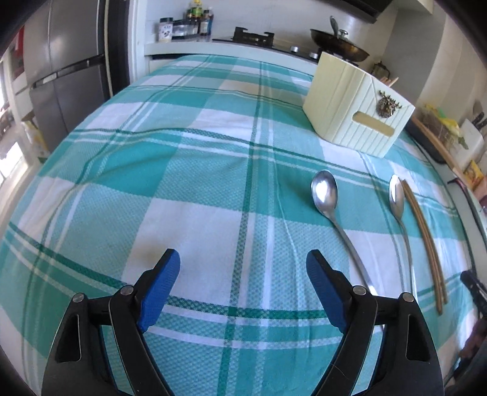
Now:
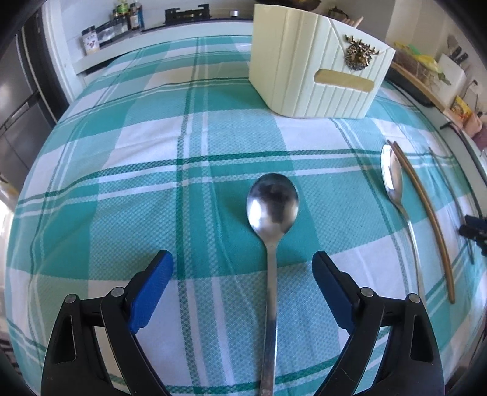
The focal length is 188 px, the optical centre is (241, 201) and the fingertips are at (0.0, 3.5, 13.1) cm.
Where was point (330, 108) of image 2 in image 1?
[359, 142]
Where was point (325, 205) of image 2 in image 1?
[347, 200]
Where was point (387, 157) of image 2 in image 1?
[394, 181]
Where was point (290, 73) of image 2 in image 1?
[338, 110]
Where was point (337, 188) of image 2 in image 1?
[356, 193]
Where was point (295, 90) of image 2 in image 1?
[337, 123]
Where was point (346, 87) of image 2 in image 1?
[373, 129]
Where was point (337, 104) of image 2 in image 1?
[365, 141]
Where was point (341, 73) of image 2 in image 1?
[371, 118]
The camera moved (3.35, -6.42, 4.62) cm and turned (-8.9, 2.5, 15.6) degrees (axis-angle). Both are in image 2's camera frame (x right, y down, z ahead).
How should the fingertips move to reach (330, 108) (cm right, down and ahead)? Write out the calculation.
Same point in image 1: (359, 142)
Lens distortion: too large to triangulate
Depth by eye ≈ 18.7 cm
Right of the camera ≈ 10.6 cm
Down from the camera ≈ -11.1 cm
Offset = (right, down, depth) − fingertips = (10.6, -11.1, 18.7) − (0.0, 3.5, 13.1) = (10.6, -14.6, 5.6) cm
Is that point where the fingertips would close? no
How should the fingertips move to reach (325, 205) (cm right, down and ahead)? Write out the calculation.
Same point in image 1: (347, 200)
Lens distortion: too large to triangulate
Depth by eye ≈ 14.0 cm
Right of the camera ≈ 6.7 cm
Down from the camera ≈ 0.3 cm
Offset = (right, down, depth) − fingertips = (6.7, 0.3, 14.0) − (0.0, 3.5, 13.1) = (6.7, -3.2, 0.9) cm
Is that point where the fingertips would close? no
